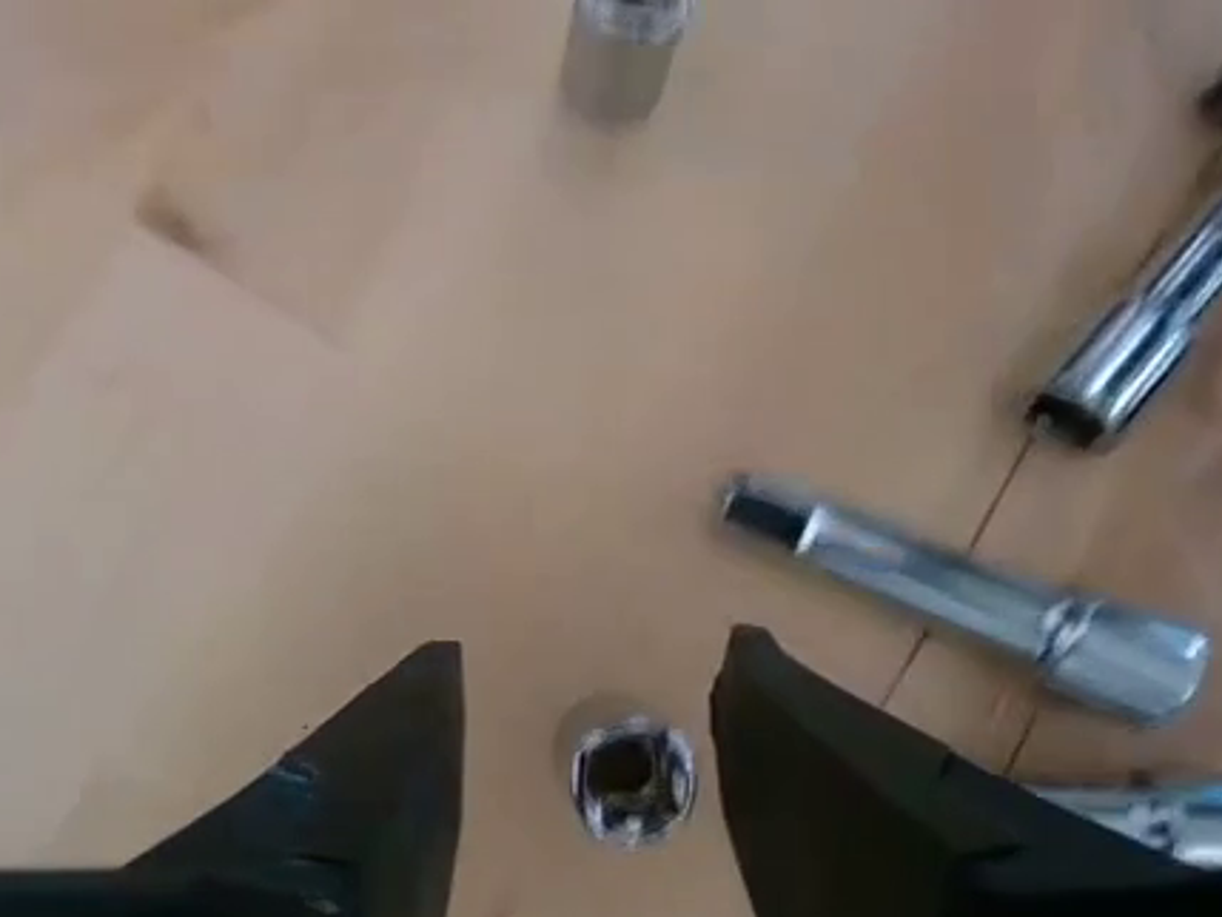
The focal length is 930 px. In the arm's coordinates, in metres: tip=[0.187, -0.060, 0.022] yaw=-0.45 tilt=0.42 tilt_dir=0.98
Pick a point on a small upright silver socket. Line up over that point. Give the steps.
Small upright silver socket: pixel (630, 781)
Going straight down, the gripper lands at: (554, 662)
Gap right in the picture ≈ 0.007 m
Gap up in the picture ≈ -0.014 m
Picture right, in the arm's axes = (cos(yaw), sin(yaw)) = (cos(-0.45), sin(-0.45)) = (0.900, -0.435)
Picture up, in the arm's axes = (-sin(yaw), cos(yaw)) = (0.435, 0.900)
Move = gap right · picture right + gap up · picture up = 0.007 · (0.900, -0.435) + (-0.014) · (0.435, 0.900) = (0.000, -0.016) m
New position = tip + move = (0.187, -0.060) + (0.000, -0.016) = (0.187, -0.076) m
Distance to move = √(0.000² + (-0.016)²) = 0.016 m
Lined up already (within 0.02 m)? 0.016 < 0.02, so yes
